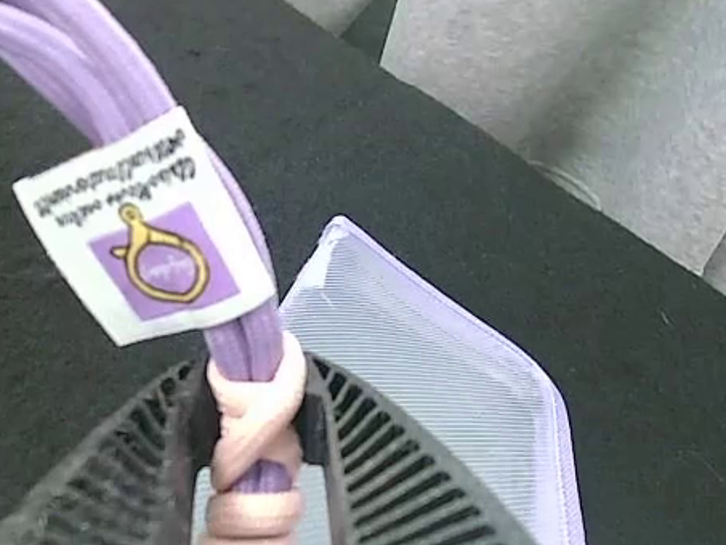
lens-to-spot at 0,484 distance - 24.5 centimetres
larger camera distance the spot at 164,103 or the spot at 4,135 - the spot at 4,135
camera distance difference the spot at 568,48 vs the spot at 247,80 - 21.0 centimetres
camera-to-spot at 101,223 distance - 9.9 centimetres
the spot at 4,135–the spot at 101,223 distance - 28.4 centimetres
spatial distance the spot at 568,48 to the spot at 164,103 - 56.0 centimetres
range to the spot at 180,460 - 10.2 centimetres
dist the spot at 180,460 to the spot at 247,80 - 31.9 centimetres
